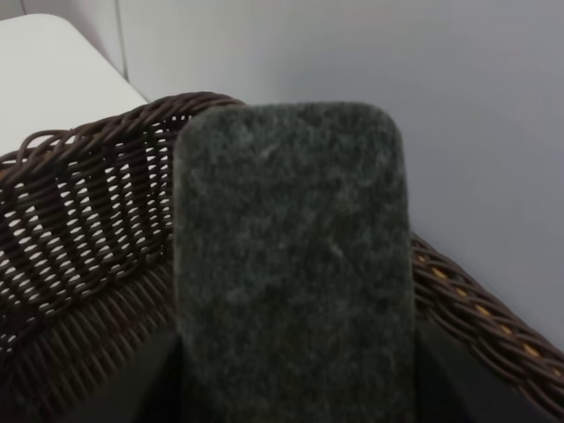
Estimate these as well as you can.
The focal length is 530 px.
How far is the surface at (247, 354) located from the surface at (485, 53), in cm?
It's about 17.1 cm.

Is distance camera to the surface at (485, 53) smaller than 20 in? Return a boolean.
true

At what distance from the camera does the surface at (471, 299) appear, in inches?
9.0 in or so.

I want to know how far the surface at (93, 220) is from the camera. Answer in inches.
Around 11.0 in.

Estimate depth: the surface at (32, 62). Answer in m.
I'd estimate 0.435 m.

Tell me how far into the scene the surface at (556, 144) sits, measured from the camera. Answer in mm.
Depth: 202 mm.

